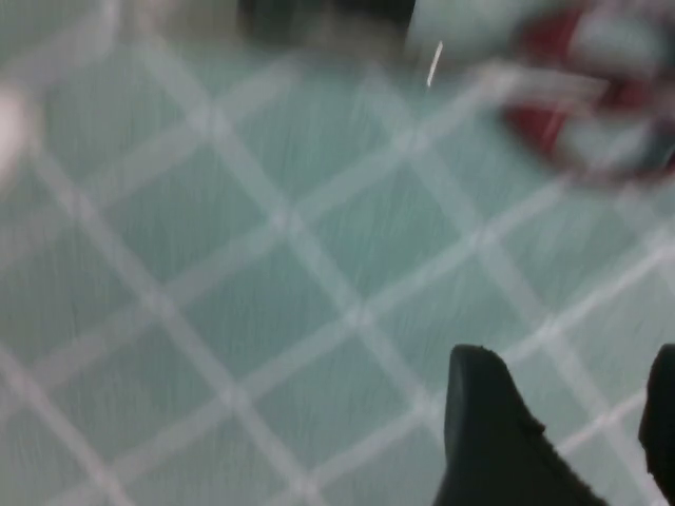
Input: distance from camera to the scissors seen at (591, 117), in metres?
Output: around 0.207 m
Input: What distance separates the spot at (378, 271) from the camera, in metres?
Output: around 0.205 m
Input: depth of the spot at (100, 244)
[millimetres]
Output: around 195 mm
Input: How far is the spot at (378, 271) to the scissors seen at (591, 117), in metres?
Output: around 0.084 m
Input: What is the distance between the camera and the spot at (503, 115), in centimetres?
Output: around 20.4 cm
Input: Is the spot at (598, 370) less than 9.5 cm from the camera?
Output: no
